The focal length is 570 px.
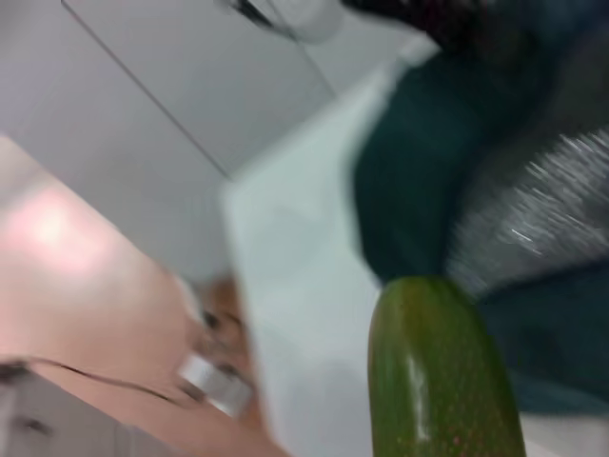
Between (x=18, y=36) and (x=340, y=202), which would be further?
(x=18, y=36)

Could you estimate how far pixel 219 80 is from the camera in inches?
46.01

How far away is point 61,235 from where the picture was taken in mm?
2074

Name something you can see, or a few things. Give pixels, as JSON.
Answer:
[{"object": "bag", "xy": [447, 143]}]

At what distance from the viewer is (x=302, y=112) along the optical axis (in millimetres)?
1239

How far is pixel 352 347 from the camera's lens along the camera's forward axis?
1.579ft

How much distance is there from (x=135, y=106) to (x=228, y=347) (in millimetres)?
684

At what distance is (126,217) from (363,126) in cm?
88.4

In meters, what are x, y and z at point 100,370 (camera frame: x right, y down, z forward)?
(-0.621, 0.415, 1.713)

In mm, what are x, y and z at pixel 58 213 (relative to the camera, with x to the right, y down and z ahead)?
(-927, -60, 2135)

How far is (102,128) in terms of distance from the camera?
121.8cm

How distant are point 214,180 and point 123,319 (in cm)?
69.5

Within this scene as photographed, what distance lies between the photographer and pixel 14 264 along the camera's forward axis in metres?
2.115

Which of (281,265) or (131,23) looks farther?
(131,23)

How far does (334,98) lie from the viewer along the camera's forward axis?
121.9 centimetres

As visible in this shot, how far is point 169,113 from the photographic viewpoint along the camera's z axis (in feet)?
3.968

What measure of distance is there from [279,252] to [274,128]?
0.691 m
